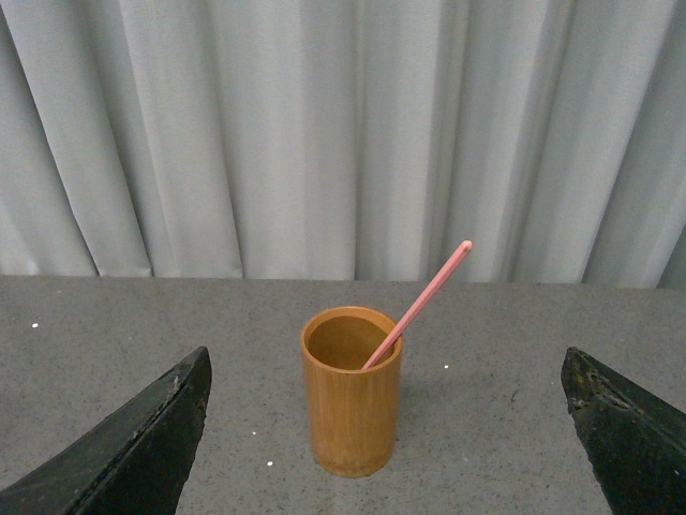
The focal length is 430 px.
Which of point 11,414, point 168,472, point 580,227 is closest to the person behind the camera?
point 168,472

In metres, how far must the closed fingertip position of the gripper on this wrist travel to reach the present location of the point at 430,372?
0.408

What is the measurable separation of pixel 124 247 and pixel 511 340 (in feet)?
1.819

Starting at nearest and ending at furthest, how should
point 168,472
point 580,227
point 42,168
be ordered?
point 168,472 < point 42,168 < point 580,227

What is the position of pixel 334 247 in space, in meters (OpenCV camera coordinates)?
(-0.013, -0.023, 0.626)

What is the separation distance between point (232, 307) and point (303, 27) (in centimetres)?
36.1

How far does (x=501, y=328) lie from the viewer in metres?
0.554

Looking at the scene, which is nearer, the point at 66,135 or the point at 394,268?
the point at 66,135

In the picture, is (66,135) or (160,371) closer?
(160,371)

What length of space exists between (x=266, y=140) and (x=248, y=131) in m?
0.027

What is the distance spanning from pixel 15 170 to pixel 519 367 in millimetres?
691

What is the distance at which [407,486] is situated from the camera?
0.369 meters

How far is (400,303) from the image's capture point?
1.980 feet

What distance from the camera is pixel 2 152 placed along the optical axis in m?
0.551

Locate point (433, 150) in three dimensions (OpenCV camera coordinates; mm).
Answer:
(118, -146, 557)

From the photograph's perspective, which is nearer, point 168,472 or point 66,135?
point 168,472

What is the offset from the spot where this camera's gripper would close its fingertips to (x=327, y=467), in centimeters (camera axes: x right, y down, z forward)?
(-2.2, 16.0, 27.9)

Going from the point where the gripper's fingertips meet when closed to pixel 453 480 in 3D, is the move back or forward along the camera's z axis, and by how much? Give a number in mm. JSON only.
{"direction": "forward", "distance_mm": 273}

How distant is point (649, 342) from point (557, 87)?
347mm

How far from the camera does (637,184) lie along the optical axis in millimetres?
616

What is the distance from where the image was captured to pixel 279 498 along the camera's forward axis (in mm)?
360

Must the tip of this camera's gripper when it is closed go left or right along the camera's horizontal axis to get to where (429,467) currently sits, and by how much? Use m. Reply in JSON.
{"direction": "right", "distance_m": 0.070}

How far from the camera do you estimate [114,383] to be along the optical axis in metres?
0.470

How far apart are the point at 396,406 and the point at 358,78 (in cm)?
39.2

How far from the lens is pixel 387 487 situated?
0.368 m

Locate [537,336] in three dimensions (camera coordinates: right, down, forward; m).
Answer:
(0.248, 0.094, 0.542)

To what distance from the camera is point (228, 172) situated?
595mm
